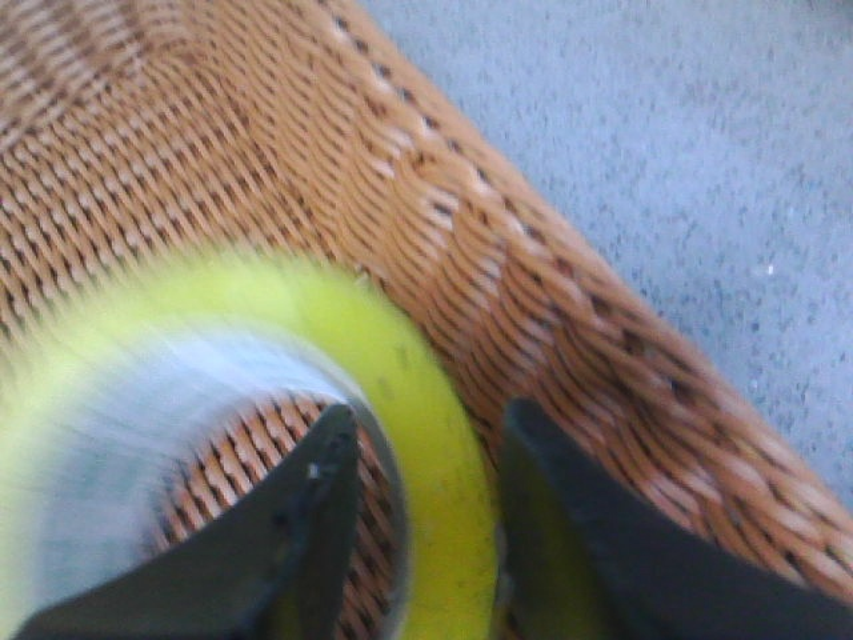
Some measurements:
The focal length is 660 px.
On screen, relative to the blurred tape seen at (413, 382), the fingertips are lower.
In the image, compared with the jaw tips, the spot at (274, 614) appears lower.
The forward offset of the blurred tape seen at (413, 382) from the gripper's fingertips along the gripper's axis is 1.8 cm.
